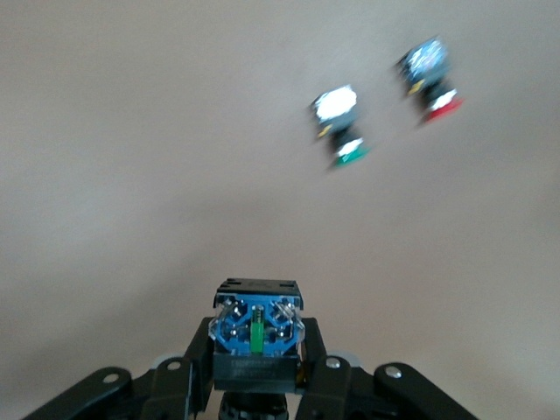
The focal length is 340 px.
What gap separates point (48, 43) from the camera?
1.147 feet

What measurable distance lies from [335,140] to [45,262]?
363 mm

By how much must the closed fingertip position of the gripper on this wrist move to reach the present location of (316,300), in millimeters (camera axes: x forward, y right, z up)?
(260, 53, -52)

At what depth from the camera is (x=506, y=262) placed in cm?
43.2

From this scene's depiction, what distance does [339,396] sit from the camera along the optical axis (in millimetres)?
93

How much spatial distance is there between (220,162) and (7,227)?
0.253m

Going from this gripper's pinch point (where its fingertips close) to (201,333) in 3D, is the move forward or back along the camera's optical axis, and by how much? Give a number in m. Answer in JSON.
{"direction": "back", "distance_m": 0.021}

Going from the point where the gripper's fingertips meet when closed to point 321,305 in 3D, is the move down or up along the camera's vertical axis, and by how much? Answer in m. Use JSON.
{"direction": "down", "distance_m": 0.059}

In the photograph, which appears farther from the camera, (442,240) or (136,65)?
(442,240)

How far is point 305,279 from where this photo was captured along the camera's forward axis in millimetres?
418

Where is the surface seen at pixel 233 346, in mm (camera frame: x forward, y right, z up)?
(140, -20, -56)

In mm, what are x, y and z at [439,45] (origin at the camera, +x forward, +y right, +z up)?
(377, 177, 187)

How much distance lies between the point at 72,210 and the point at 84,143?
78mm

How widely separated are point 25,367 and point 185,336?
199 mm

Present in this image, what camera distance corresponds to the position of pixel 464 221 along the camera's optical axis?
0.419 metres

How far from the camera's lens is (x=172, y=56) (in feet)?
1.183

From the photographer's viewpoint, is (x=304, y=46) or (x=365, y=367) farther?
(x=365, y=367)

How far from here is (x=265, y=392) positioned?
0.456ft

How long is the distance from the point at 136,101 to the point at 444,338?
479 millimetres

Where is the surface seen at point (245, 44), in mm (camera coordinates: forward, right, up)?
(363, -40, 180)

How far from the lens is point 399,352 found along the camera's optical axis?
445 mm

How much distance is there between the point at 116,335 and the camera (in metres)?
0.415

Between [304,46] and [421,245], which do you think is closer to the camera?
[304,46]

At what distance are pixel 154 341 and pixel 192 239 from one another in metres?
0.142

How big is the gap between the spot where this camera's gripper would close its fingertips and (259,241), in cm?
24.3
